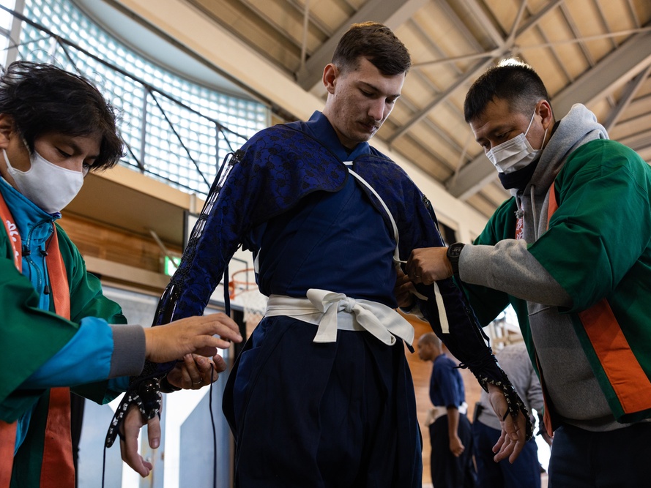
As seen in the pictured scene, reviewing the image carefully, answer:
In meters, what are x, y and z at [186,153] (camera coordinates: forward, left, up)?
(6.75, 1.65, 1.08)

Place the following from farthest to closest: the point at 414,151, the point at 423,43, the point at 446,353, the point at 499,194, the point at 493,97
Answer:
the point at 499,194
the point at 414,151
the point at 423,43
the point at 446,353
the point at 493,97

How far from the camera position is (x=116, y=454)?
5.10 metres

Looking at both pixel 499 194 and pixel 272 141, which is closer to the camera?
pixel 272 141

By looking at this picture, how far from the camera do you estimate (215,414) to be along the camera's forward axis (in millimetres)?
6110

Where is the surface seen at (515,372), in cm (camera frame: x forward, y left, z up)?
(374, -125, -84)

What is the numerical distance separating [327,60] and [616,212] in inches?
274

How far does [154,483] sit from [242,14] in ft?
18.1

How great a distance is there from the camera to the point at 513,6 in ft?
27.5

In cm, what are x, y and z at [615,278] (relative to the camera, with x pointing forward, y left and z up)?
(136, -69, -8)

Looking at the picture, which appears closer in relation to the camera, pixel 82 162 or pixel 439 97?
pixel 82 162

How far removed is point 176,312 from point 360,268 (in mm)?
443

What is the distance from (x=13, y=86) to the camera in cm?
137

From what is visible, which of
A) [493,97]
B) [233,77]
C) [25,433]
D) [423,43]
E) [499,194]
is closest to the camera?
[25,433]

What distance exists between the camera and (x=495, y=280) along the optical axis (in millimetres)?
1501

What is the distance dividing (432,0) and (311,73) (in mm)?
1943

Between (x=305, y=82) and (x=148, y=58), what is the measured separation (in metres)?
2.20

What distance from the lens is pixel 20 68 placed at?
1417 millimetres

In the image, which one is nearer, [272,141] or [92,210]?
[272,141]

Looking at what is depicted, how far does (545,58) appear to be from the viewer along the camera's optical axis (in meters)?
9.34

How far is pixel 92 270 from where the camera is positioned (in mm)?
5243

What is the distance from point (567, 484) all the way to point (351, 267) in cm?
85

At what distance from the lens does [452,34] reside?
27.9ft
